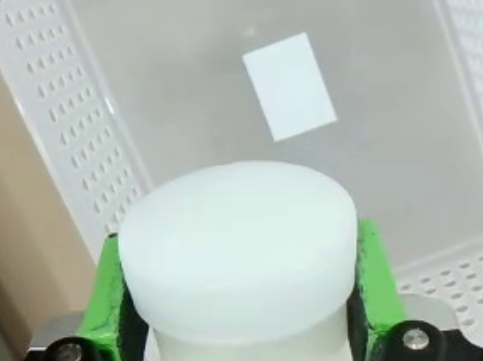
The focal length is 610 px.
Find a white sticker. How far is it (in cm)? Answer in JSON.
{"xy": [287, 86], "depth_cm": 32.1}
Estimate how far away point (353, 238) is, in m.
0.128
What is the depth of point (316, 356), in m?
0.125
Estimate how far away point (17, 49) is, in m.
0.259
